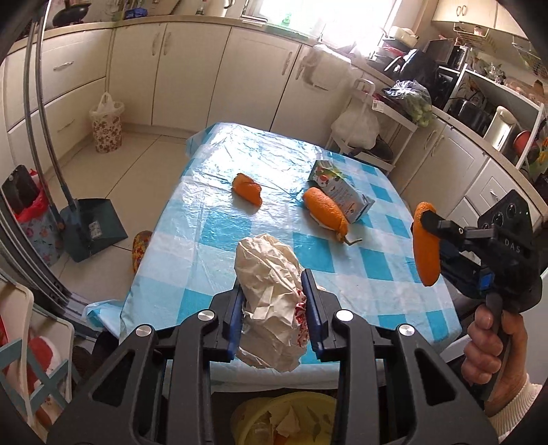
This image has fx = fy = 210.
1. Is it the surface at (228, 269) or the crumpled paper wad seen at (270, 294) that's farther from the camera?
surface at (228, 269)
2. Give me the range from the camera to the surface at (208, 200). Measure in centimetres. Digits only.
26.8
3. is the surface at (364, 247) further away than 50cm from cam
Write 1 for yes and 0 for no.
0
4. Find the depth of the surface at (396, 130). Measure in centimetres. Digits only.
106.3
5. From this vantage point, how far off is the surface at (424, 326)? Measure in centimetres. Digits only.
22.2
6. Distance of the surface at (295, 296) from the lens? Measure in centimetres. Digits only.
9.6
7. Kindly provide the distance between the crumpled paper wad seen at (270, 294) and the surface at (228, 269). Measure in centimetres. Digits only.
12.3
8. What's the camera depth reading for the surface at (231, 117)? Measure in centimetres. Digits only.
108.0
